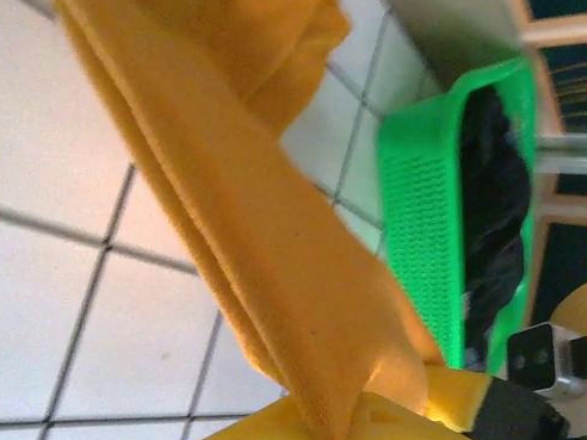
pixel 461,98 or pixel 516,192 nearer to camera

pixel 461,98

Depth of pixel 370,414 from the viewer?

approximately 7.9 cm

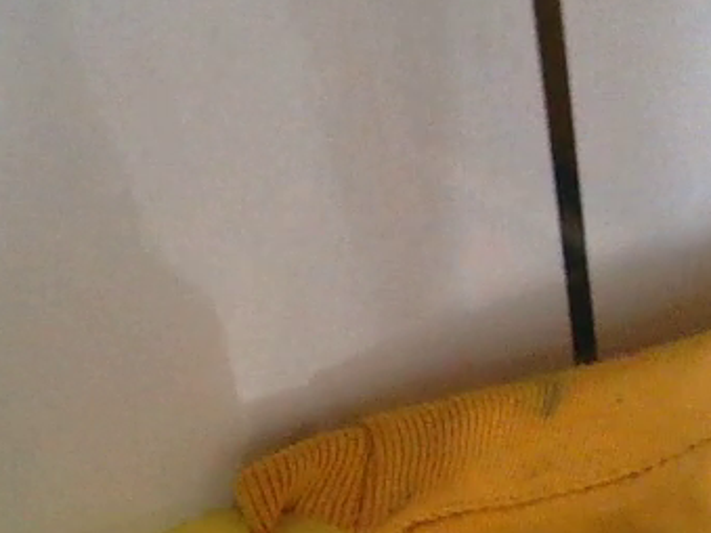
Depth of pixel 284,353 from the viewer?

approximately 8.8 cm

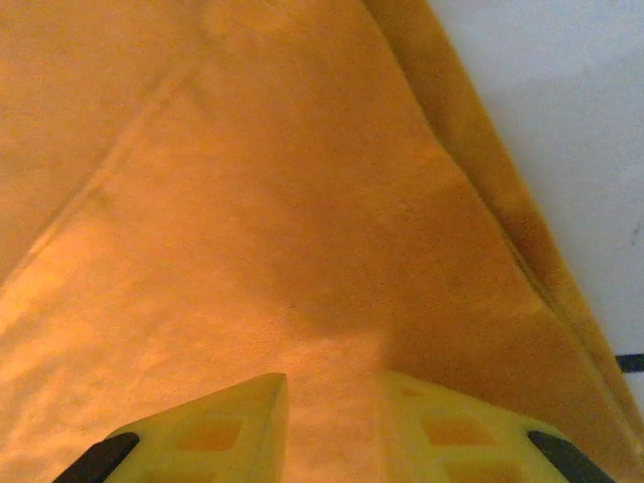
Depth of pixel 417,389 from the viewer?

approximately 7.9 cm

